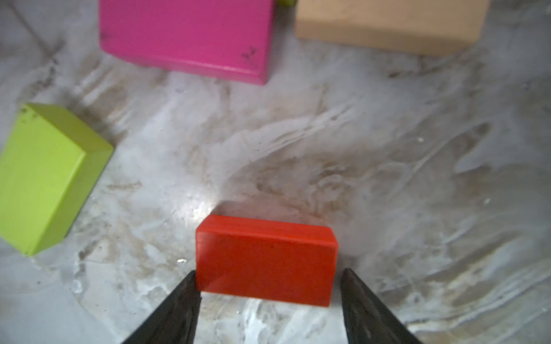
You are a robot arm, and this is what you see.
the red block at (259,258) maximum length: 2.3 in
